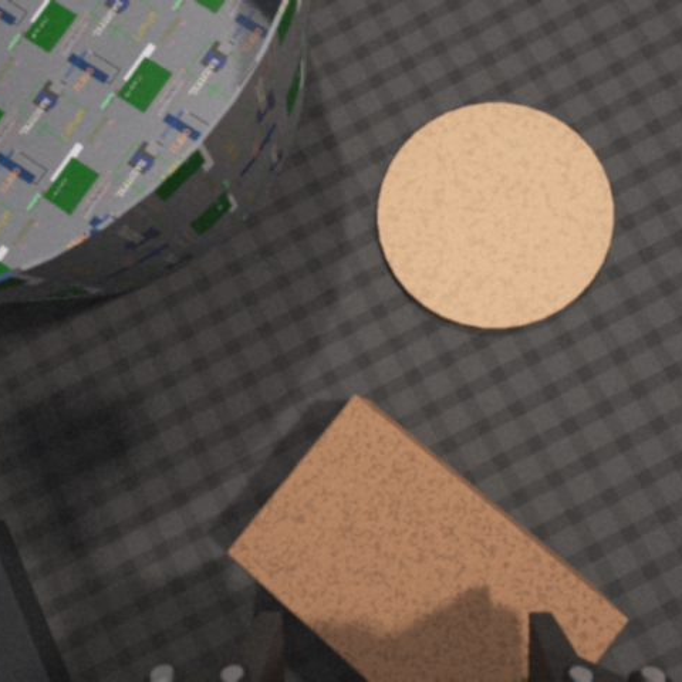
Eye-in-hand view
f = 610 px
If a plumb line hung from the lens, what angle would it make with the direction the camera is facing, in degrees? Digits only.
12
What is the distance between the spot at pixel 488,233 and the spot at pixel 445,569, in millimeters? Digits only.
126
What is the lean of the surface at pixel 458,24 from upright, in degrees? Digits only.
90
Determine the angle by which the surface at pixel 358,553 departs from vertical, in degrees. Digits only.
90
